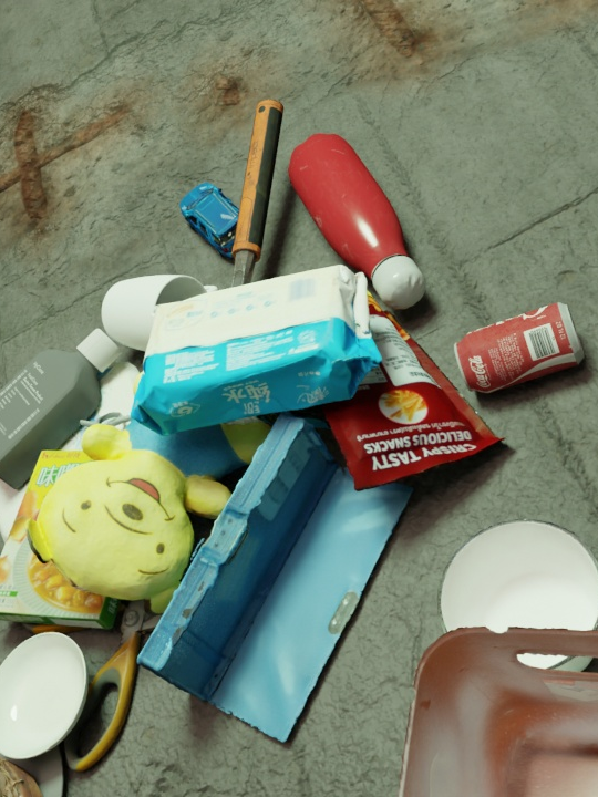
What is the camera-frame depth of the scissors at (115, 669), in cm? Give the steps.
Opposite edges: (41, 561), (83, 772)
Real size parallel to the image plane ≈ 18.6 cm
Size in the image = √((83 − 41)² + (772 − 561)²) = 215 px
Focal length ≈ 1020 px
Depth = focal length × real size / size in the image = 1020 × 18.6 / 215 = 88.2 cm
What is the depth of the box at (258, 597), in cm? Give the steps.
Opposite edges: (321, 422), (175, 687)
Real size parallel to the image plane ≈ 23.7 cm
Size in the image = √((321 − 175)² + (687 − 422)²) = 303 px
Depth = focal length × real size / size in the image = 1020 × 23.7 / 303 = 79.8 cm
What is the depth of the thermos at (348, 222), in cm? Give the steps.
Opposite edges: (305, 141), (415, 305)
Real size parallel to the image plane ≈ 19.1 cm
Size in the image = √((415 − 305)² + (305 − 141)²) = 197 px
Depth = focal length × real size / size in the image = 1020 × 19.1 / 197 = 98.9 cm
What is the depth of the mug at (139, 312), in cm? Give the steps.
Opposite edges: (115, 342), (187, 275)
Real size parallel to the image plane ≈ 10.2 cm
Size in the image = √((187 − 115)² + (342 − 275)²) = 98 px
Depth = focal length × real size / size in the image = 1020 × 10.2 / 98 = 106.2 cm
